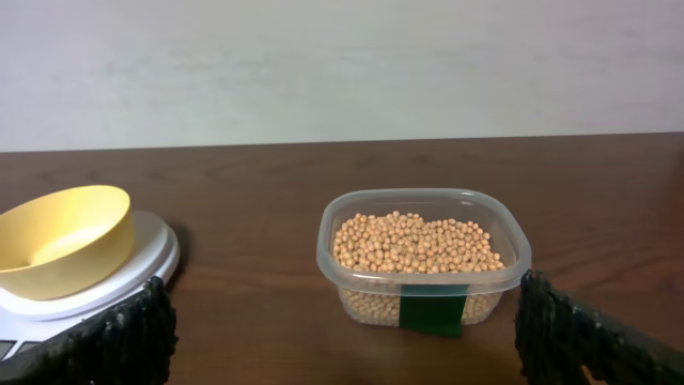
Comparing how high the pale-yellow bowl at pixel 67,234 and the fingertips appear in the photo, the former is higher.
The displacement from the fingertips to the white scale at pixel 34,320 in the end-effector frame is 24.3cm left, 13.6cm down and 13.2cm forward.
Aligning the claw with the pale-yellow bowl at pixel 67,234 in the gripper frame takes 26.5cm left and 10.7cm down.
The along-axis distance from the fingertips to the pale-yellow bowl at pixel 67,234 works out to 21.3cm.
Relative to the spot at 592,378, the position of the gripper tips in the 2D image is higher.
